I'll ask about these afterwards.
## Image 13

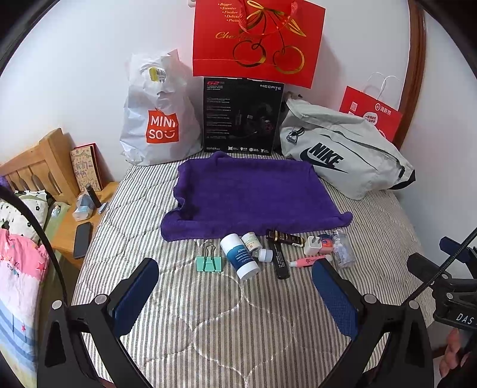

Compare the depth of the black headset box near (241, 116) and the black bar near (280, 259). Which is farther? the black headset box
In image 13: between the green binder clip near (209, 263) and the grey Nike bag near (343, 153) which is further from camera the grey Nike bag
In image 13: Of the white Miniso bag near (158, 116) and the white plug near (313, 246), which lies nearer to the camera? the white plug
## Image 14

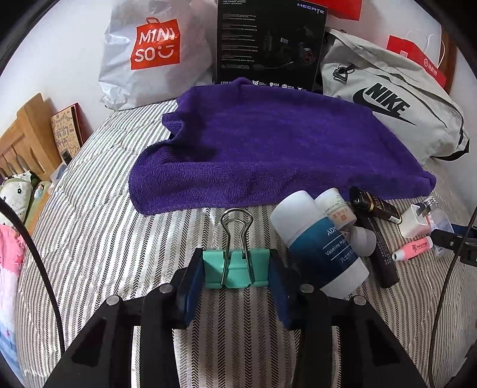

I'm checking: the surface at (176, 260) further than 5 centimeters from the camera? yep
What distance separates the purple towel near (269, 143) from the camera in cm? ~20.0 centimeters
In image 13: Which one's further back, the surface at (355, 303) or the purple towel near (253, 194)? the purple towel near (253, 194)
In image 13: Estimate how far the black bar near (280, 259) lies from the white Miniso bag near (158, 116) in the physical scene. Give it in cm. ~41.3 centimeters
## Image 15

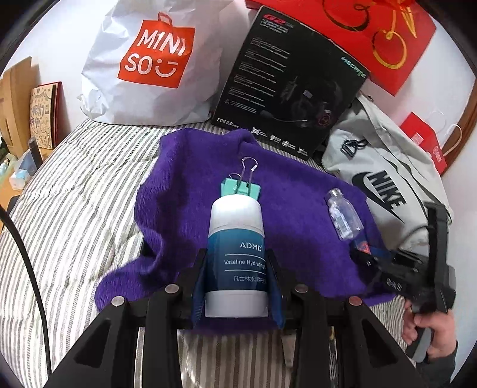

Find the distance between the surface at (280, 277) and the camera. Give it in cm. ~8.3 centimeters
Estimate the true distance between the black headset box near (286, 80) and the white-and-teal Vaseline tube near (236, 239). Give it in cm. ~26.7 centimeters
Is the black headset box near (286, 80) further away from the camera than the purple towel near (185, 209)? yep
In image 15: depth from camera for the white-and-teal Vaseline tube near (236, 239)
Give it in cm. ~9.5 centimeters
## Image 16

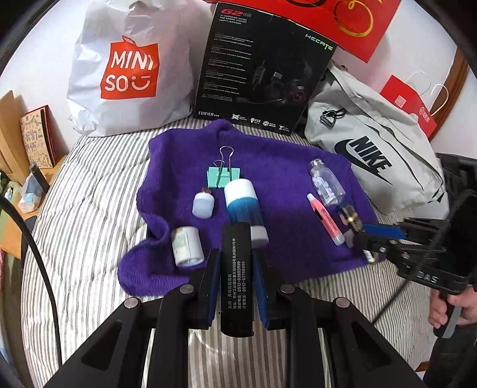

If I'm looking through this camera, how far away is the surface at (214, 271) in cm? ~9.5 centimeters
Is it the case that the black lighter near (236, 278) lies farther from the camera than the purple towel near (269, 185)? nope
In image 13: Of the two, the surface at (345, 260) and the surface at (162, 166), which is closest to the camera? the surface at (345, 260)
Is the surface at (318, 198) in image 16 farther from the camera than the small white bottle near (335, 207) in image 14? yep
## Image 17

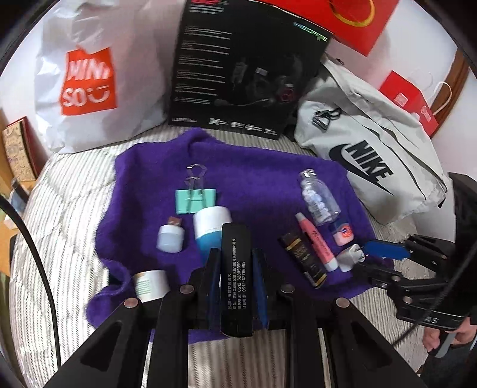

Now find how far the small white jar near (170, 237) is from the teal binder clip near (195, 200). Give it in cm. ~5.3 centimeters
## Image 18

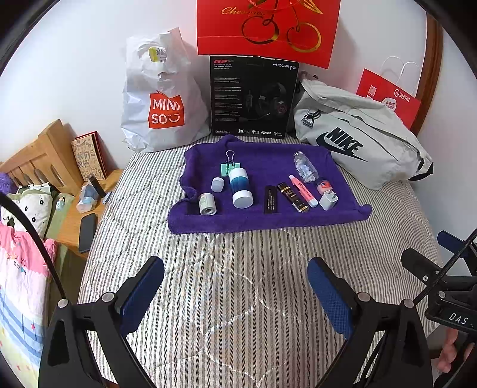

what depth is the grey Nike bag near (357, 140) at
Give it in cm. ~34.8 centimeters
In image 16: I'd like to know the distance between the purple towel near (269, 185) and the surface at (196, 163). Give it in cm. ~10.9 centimeters
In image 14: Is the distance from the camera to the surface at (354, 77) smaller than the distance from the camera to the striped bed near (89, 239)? nope
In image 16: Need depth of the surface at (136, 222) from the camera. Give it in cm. ~19.2 centimeters
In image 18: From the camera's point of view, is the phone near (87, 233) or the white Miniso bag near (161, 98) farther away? the phone
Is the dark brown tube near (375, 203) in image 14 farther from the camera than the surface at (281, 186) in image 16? nope
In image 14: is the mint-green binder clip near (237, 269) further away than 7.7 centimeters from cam yep
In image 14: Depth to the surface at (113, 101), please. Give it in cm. ~26.0 centimeters
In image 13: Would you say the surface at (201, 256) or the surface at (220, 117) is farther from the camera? the surface at (220, 117)
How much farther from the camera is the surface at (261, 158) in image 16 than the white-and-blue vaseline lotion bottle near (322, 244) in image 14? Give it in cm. 18.6 centimeters
